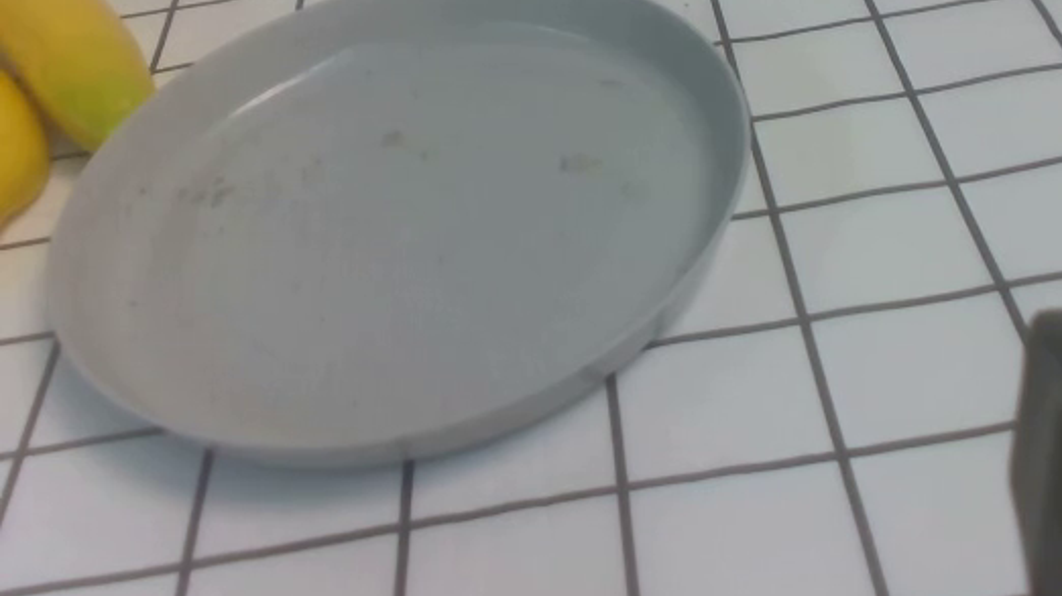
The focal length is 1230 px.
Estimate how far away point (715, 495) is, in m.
0.268
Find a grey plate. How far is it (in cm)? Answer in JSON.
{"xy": [432, 200], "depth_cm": 35.1}
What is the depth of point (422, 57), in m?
0.405
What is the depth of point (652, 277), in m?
0.316
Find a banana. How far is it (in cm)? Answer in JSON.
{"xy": [78, 60], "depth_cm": 38.5}
